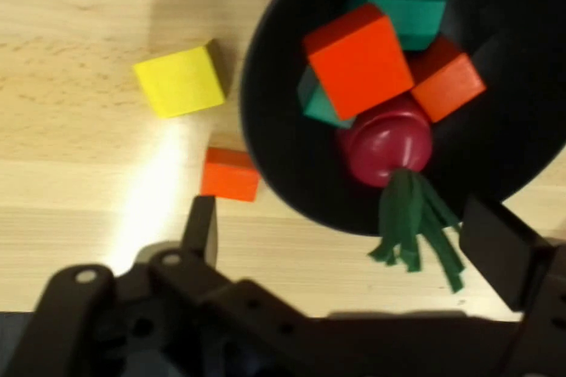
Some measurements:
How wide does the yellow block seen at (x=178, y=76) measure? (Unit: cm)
About 3.9 centimeters

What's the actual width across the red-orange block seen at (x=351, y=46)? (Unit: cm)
About 3.7 centimeters

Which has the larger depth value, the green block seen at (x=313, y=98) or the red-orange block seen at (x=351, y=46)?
The green block

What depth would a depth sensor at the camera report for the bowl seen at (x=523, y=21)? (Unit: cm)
About 22.6 centimeters

